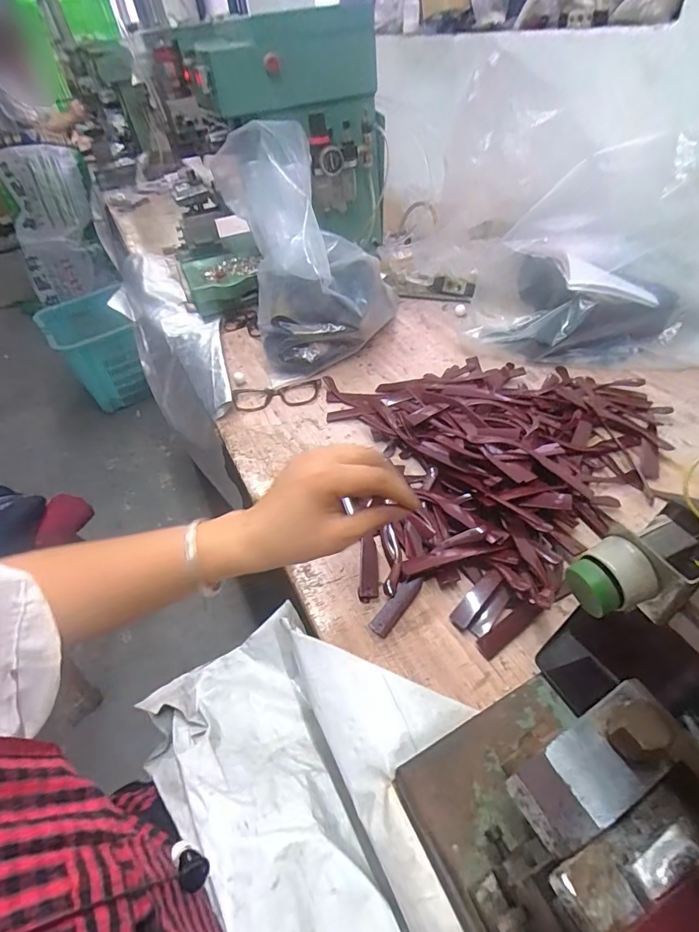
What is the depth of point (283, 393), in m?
0.77
